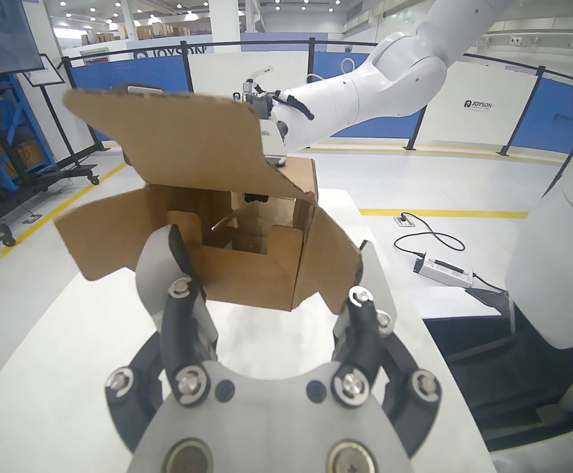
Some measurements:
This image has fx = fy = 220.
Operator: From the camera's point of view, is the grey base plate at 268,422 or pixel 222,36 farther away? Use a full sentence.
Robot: In terms of distance to the camera, between pixel 222,36 and the grey base plate at 268,422 the larger belongs to pixel 222,36.
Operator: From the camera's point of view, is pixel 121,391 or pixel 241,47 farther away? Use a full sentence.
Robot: In terms of distance to the camera, between pixel 241,47 and pixel 121,391 the larger belongs to pixel 241,47.
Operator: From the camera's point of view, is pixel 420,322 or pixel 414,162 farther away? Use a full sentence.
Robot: In terms of distance to the camera, between pixel 414,162 and pixel 420,322 the larger belongs to pixel 414,162.
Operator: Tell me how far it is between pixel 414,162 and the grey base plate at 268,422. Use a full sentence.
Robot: Measured point to point, pixel 414,162 and the grey base plate at 268,422 are 3.15 metres apart.
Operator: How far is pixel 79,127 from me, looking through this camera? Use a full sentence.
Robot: As far as I can tell, pixel 79,127 is 2.64 metres from the camera.
